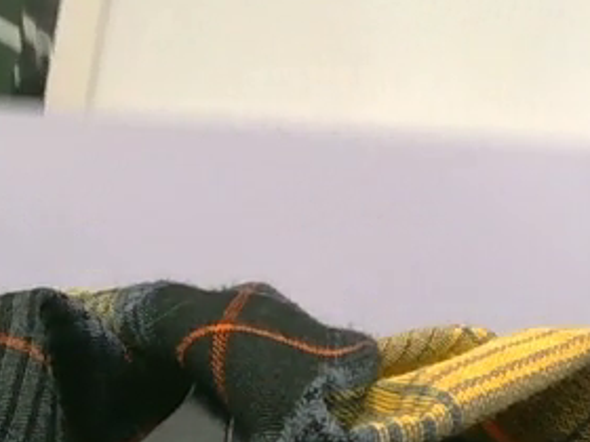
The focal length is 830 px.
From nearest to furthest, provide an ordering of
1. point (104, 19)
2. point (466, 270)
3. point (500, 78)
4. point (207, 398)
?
point (207, 398), point (466, 270), point (500, 78), point (104, 19)

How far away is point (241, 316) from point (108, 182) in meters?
0.768

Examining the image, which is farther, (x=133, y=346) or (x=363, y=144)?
(x=363, y=144)

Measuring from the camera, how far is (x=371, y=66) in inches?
34.74

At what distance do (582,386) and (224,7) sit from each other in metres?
0.877

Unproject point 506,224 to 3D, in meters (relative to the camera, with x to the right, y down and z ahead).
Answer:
(0.181, 0.003, 0.711)

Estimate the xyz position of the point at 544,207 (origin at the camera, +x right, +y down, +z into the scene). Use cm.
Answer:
(21.0, -1.1, 69.9)

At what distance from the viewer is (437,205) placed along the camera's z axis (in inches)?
29.00

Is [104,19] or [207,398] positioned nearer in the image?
[207,398]

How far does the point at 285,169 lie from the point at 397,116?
149mm

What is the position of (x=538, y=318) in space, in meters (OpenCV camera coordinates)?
(0.203, 0.082, 0.689)

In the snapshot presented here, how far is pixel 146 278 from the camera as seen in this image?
827 millimetres

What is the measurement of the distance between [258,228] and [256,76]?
0.676 ft

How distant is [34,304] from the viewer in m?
0.111

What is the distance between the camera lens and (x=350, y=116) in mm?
881

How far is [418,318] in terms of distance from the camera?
28.71 inches

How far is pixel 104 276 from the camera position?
843 millimetres

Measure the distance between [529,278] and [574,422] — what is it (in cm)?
61.0

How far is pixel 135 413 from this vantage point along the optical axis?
119 millimetres

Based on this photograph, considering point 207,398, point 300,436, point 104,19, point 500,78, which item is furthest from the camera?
point 104,19

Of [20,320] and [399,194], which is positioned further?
[399,194]

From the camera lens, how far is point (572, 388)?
11.1cm

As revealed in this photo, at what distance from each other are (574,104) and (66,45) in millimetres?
565
